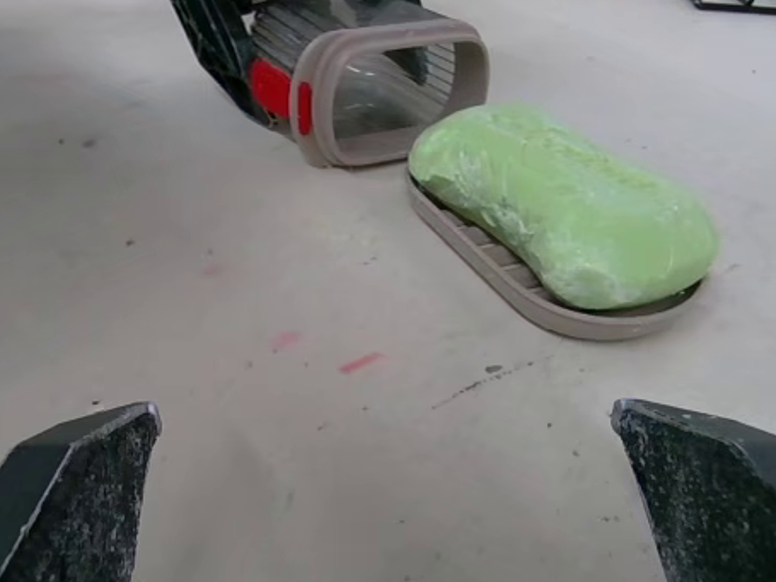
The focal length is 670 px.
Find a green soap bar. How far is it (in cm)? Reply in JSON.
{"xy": [613, 236], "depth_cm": 15.9}
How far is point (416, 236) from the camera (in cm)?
20.5
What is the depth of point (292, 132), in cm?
23.0
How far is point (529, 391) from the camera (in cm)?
15.0
